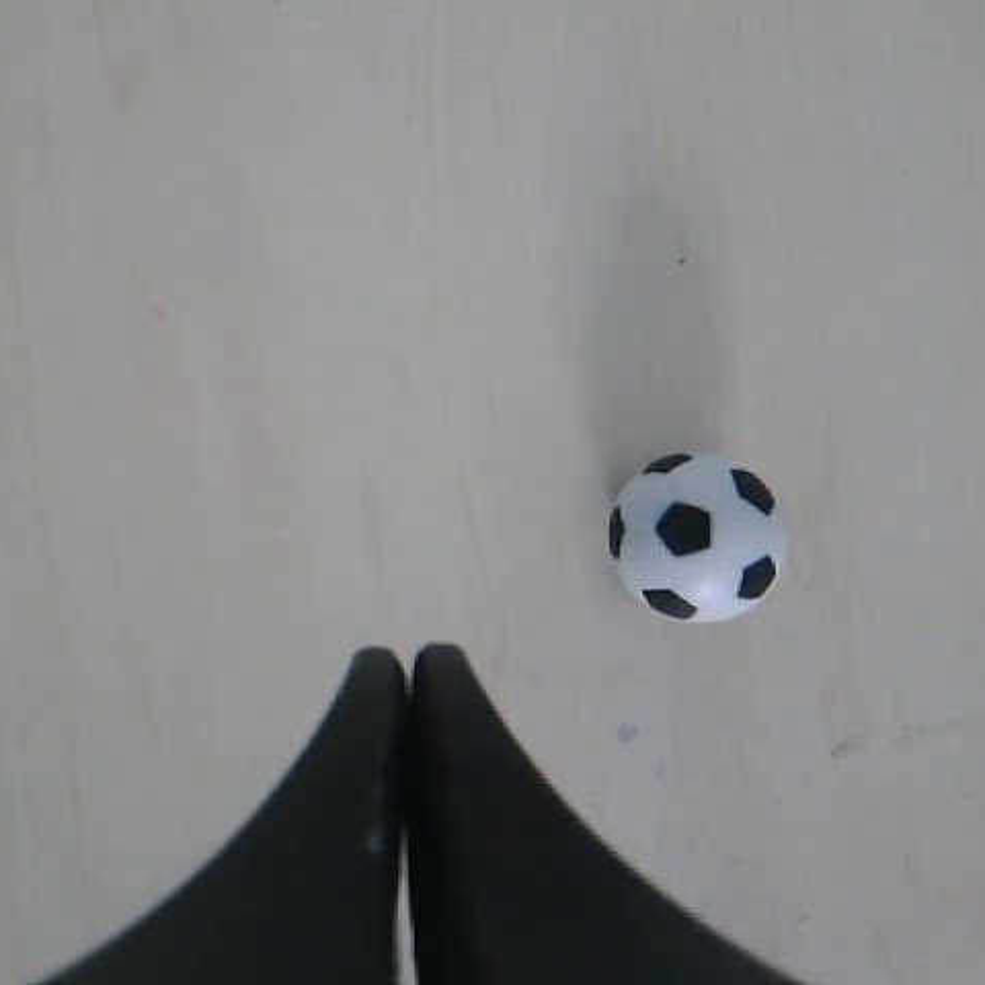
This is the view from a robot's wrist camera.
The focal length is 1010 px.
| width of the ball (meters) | 0.034 |
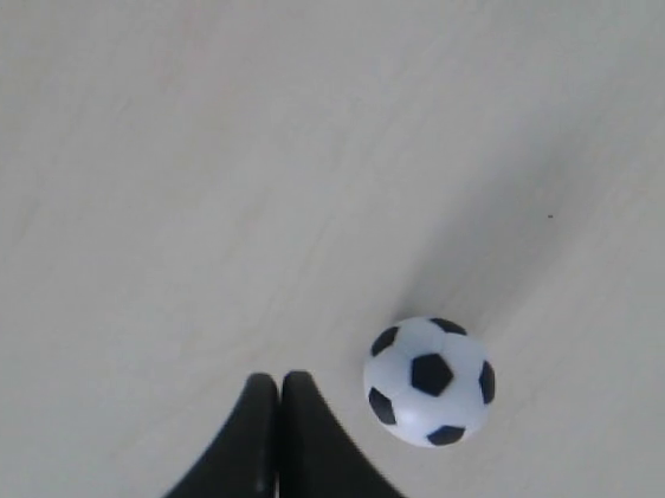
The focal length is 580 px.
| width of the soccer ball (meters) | 0.033 |
